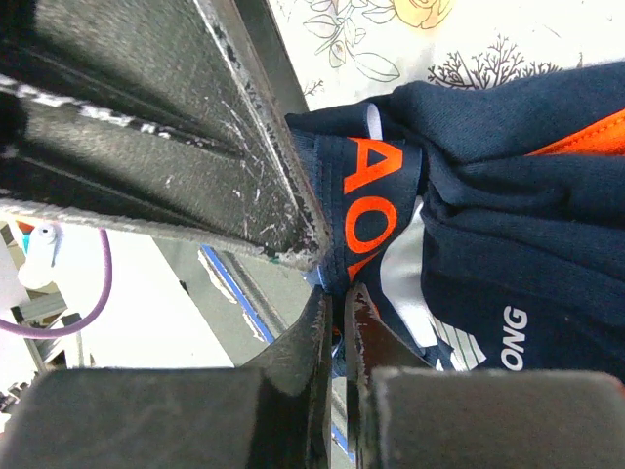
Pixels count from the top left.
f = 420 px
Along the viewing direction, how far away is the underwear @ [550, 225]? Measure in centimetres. I'd say 9.0 centimetres.
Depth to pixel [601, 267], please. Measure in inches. Pixel [601, 267] sits about 3.2 inches away.
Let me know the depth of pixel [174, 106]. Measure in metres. I'd estimate 0.087 metres.
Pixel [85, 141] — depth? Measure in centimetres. I'd estimate 8.9 centimetres.
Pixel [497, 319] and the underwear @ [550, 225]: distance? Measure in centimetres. I'd say 2.7 centimetres.
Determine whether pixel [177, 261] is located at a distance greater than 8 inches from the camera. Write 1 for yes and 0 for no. 1
